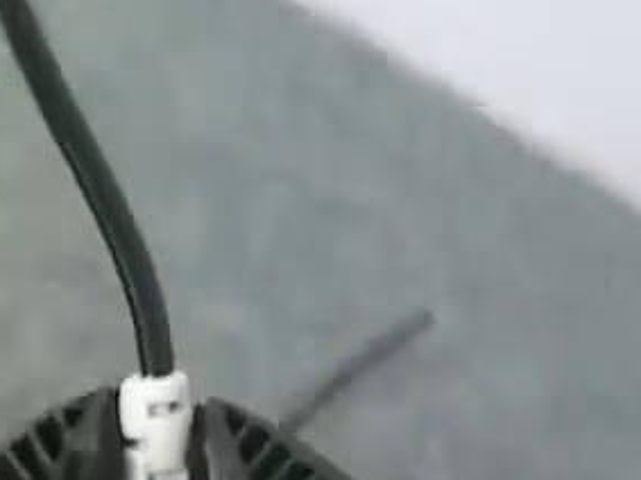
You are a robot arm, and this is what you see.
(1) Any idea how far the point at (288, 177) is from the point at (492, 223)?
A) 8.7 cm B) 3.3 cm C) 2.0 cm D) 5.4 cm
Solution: A)
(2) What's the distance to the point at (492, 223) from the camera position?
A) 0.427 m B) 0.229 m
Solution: A)
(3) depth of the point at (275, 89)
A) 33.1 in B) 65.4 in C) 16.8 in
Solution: C)
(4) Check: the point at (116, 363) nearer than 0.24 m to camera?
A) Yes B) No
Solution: B)
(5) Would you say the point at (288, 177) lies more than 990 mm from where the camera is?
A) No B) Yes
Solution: A)
